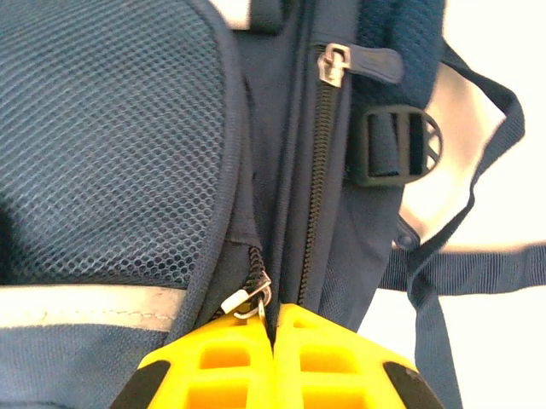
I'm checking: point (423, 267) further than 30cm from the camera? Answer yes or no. no
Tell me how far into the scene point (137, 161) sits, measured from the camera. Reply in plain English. From the viewpoint of this photo, point (137, 161) is 7.5cm away.
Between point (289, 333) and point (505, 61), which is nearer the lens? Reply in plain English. Weighing point (505, 61) against point (289, 333) for camera distance, the nearer is point (289, 333).
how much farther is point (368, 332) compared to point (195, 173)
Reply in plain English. The difference in camera distance, point (368, 332) minus point (195, 173), is 10.2cm.
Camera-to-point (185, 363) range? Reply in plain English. The camera's distance to point (185, 363) comes out to 6.3cm.
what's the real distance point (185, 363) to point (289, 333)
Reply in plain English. Taking depth into account, point (185, 363) and point (289, 333) are 2.3cm apart.
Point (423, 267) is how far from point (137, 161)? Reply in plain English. The actual distance between point (137, 161) and point (423, 267) is close to 14.7cm.
